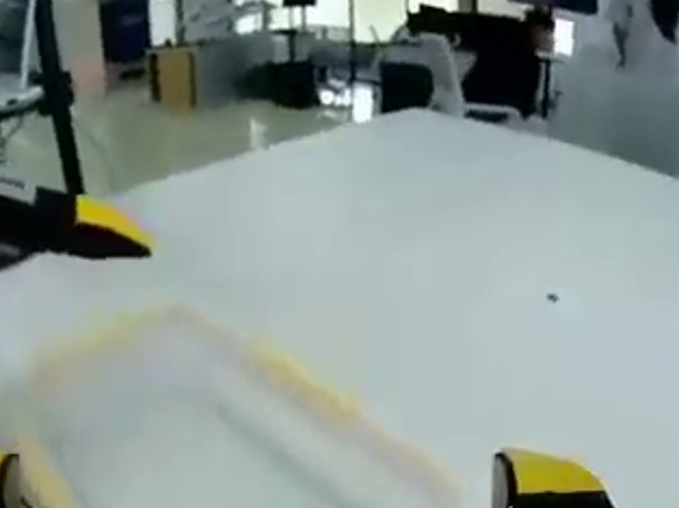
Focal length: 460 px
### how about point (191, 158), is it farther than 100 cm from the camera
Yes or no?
Yes.

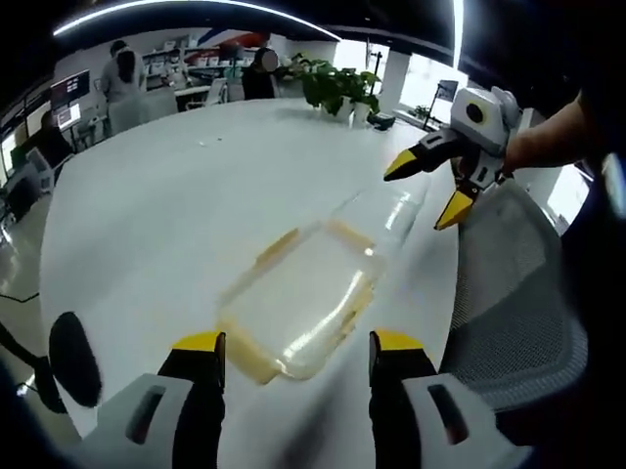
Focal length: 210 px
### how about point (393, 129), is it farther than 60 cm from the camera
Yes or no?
Yes.

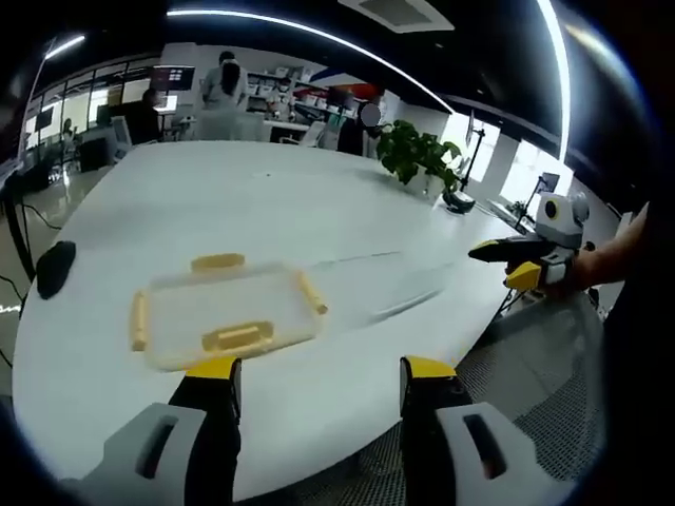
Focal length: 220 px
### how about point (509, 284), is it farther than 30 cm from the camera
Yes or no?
No.

